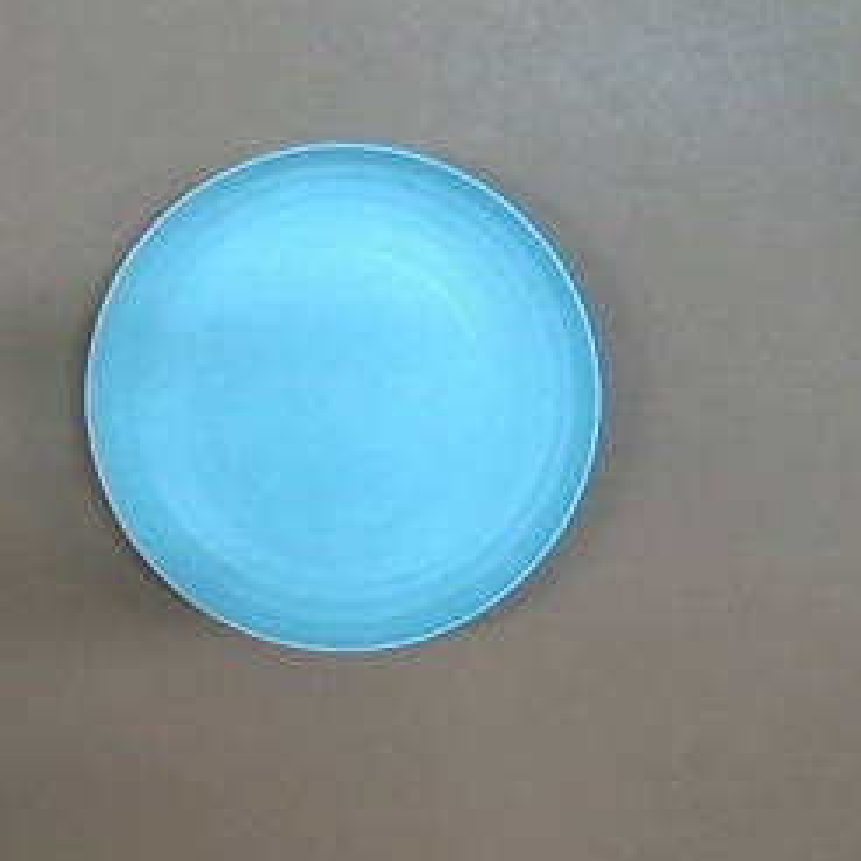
Prompt: Looking at the picture, what's the actual width of the light blue plate at (341,358)? Tell me briefly.
Response: The span of the light blue plate at (341,358) from edge to edge is 20.1 cm.

